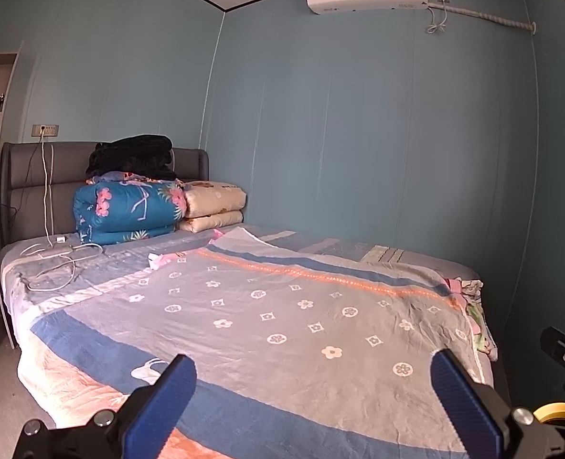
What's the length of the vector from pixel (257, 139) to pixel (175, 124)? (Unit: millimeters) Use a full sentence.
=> The direct distance between pixel (257, 139) and pixel (175, 124) works out to 806 millimeters.
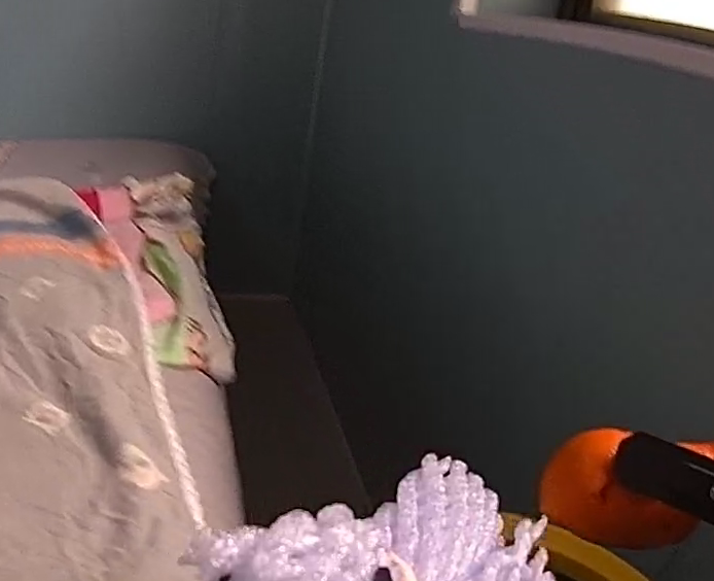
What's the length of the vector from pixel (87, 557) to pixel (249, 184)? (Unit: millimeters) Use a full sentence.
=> The direct distance between pixel (87, 557) and pixel (249, 184) works out to 1486 millimeters.
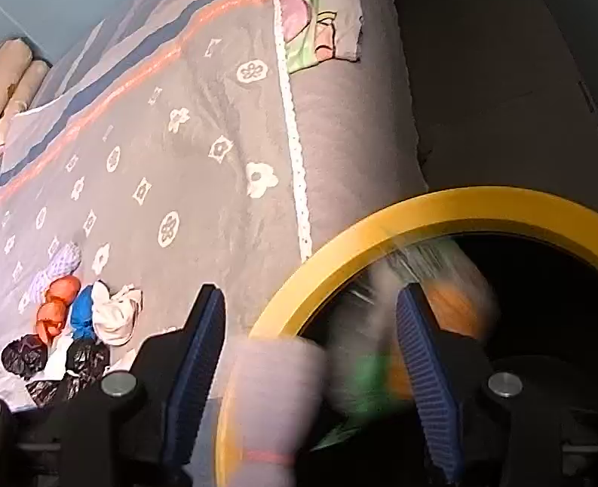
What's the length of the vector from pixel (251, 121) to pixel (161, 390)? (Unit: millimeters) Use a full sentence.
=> The direct distance between pixel (251, 121) and pixel (161, 390) works out to 480 millimeters.
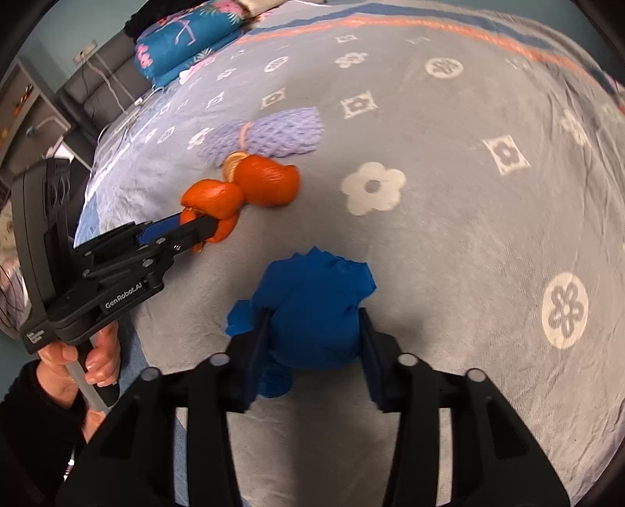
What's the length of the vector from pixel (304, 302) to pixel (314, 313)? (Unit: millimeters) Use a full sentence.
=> The direct distance between pixel (304, 302) and pixel (314, 313) works out to 7 millimeters.
